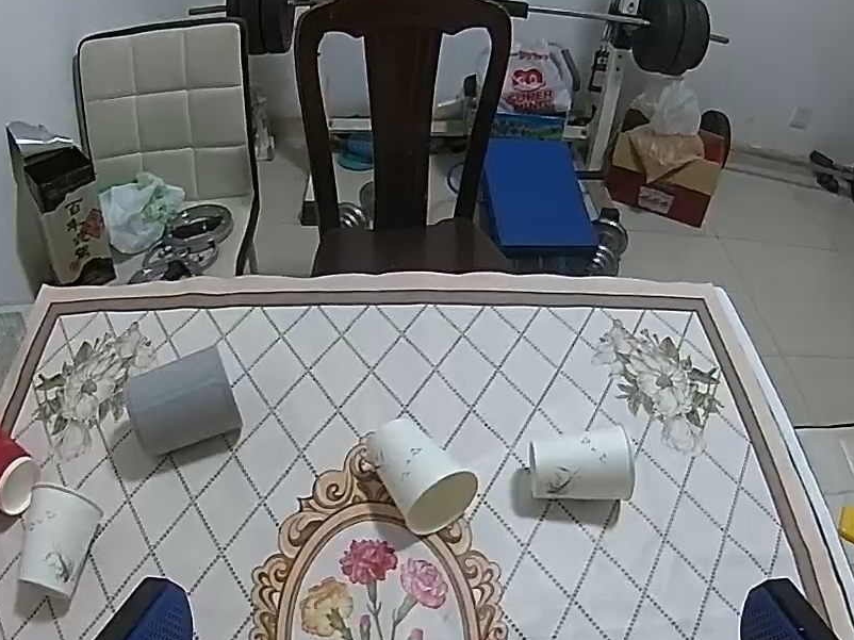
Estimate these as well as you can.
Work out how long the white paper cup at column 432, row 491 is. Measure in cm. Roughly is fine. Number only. 11
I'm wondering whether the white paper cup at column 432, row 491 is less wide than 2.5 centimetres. no
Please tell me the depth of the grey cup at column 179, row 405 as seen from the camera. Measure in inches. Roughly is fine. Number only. 22
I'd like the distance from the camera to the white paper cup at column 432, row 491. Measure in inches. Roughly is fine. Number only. 21
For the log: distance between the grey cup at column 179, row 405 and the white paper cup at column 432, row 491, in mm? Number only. 248
